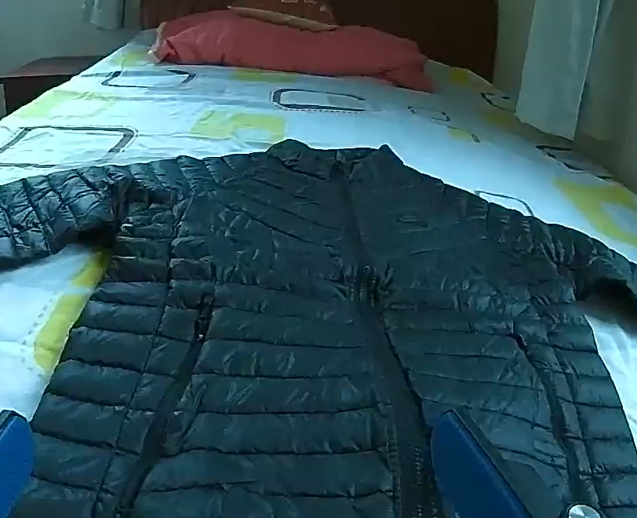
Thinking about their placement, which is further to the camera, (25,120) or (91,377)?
(25,120)

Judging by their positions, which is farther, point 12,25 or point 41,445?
point 12,25

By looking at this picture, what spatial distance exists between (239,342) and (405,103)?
42.43 inches

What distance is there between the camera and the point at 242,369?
0.311m

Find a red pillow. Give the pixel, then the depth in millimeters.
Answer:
(289, 49), 1427 millimeters

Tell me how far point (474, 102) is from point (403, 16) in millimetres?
610

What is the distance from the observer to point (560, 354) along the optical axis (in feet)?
1.238

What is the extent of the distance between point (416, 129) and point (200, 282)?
2.706 ft

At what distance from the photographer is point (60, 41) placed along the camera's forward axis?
1.813m

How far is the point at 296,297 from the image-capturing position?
14.83 inches

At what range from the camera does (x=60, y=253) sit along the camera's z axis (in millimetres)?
460

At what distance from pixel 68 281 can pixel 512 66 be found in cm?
190.3

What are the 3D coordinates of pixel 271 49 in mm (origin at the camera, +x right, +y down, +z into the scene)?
(-131, -667, 1421)

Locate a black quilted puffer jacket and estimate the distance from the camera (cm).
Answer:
(297, 370), 31.4 cm

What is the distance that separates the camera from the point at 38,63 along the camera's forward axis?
1.768m

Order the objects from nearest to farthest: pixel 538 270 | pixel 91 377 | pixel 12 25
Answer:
pixel 91 377 → pixel 538 270 → pixel 12 25

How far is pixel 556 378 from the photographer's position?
351 millimetres

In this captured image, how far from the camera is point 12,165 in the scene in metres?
0.647

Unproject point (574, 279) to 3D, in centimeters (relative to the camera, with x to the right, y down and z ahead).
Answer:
(29.7, 2.0, 49.8)
